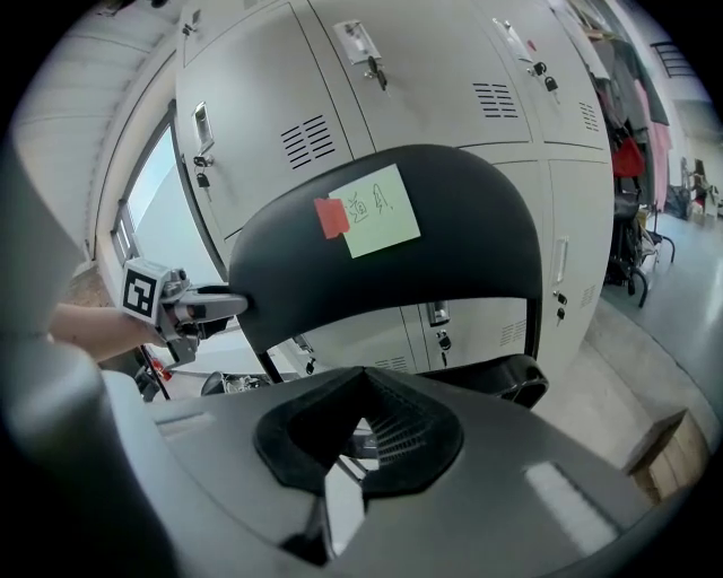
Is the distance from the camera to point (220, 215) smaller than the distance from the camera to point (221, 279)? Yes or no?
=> Yes.
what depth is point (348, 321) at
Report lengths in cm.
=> 30.6 centimeters.
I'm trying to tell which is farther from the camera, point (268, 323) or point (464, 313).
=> Point (464, 313).
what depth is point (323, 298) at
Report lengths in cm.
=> 21.0 centimeters.
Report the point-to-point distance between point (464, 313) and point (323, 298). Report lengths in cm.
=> 25.0 centimeters.
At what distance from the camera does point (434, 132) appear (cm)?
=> 17.3 centimeters.
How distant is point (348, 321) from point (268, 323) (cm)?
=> 13.7 centimeters.
